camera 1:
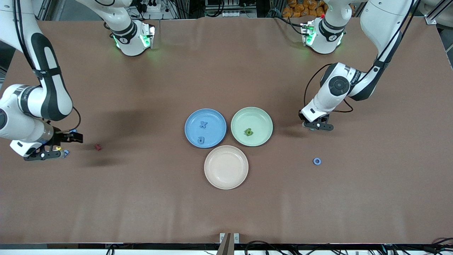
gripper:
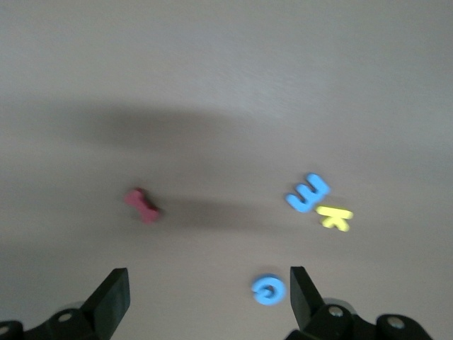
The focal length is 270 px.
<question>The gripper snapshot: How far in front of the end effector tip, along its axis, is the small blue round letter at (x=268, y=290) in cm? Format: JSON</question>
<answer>{"estimate_cm": 9.5}</answer>
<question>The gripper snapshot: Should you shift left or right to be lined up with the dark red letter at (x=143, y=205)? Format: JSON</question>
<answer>{"estimate": "left"}</answer>
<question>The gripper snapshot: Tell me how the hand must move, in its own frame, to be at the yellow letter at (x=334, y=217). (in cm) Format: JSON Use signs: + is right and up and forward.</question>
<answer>{"right_cm": 10.9, "up_cm": 0.7, "forward_cm": 8.7}</answer>
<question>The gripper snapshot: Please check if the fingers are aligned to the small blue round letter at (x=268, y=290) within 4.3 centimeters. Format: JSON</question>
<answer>{"estimate": false}</answer>
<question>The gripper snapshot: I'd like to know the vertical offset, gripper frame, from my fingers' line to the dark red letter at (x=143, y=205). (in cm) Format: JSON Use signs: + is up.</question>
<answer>{"up_cm": 2.0}</answer>
